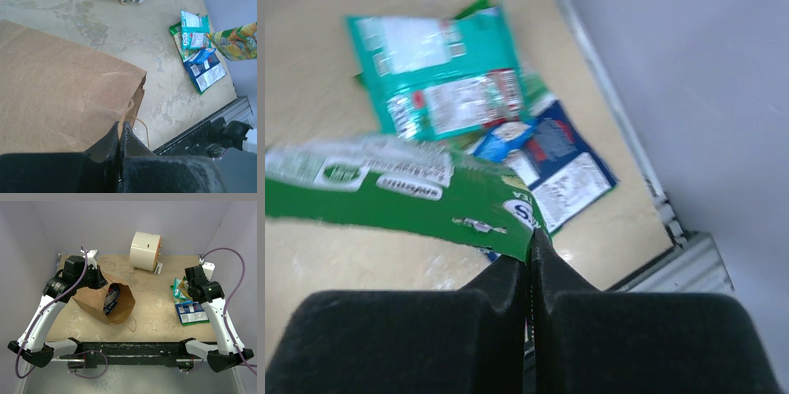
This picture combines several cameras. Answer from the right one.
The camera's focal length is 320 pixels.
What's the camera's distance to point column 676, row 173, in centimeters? 46.7
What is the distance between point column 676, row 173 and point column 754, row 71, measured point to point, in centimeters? 19.2
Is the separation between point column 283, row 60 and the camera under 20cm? No.
